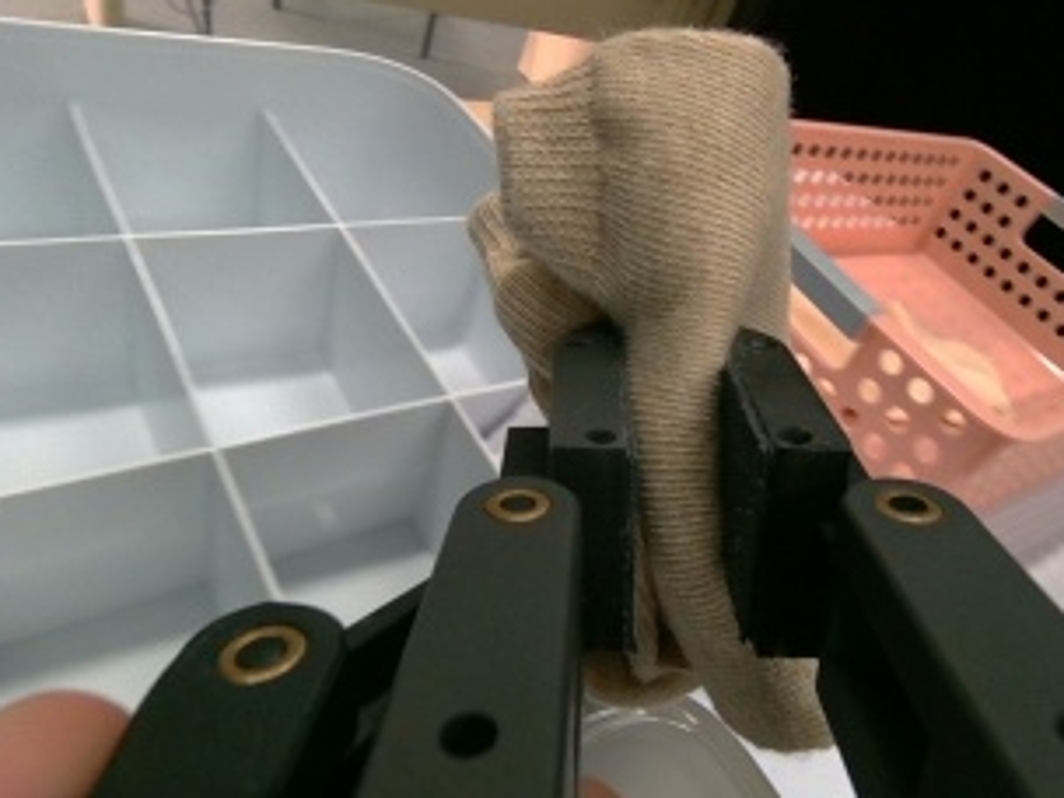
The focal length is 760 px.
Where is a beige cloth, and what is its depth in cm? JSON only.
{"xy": [631, 229], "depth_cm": 9.4}
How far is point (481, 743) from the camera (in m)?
0.05
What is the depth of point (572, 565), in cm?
6.4
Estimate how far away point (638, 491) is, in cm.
9.7
